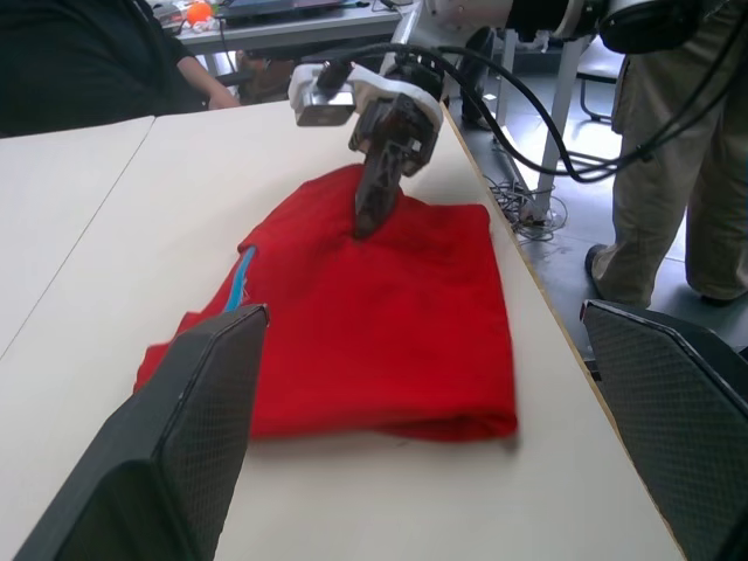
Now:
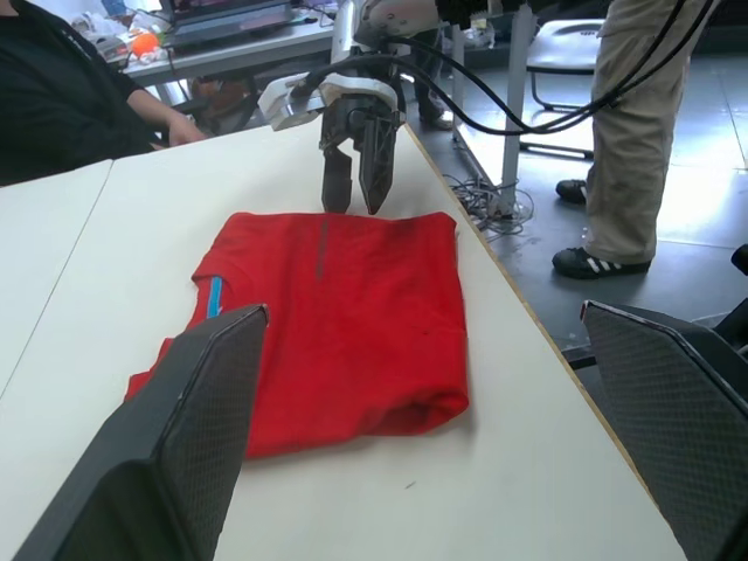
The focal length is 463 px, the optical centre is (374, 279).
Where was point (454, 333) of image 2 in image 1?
[482, 322]
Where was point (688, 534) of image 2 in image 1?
on the gripper
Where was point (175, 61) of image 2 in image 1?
[226, 32]
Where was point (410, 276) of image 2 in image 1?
[443, 262]
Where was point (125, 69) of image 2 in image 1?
[178, 35]
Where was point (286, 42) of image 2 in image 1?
[335, 23]
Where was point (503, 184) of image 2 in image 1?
[538, 189]
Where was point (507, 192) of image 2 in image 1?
[542, 197]
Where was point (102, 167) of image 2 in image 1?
[143, 123]
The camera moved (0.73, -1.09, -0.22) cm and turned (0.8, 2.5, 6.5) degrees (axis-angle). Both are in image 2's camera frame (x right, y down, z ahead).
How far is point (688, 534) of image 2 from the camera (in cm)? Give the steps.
In image 1: it moves with the camera, so can't triangulate
Depth ≈ 6.8 cm
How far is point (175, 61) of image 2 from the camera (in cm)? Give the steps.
In image 1: (226, 32)
Lens distortion: small
Without the rotation = (226, 32) rotated by (-0.8, -2.5, -6.5) degrees = (177, 56)
Parallax in y = 56 - 61 = -5 px, too small to triangulate
Depth ≈ 110.4 cm
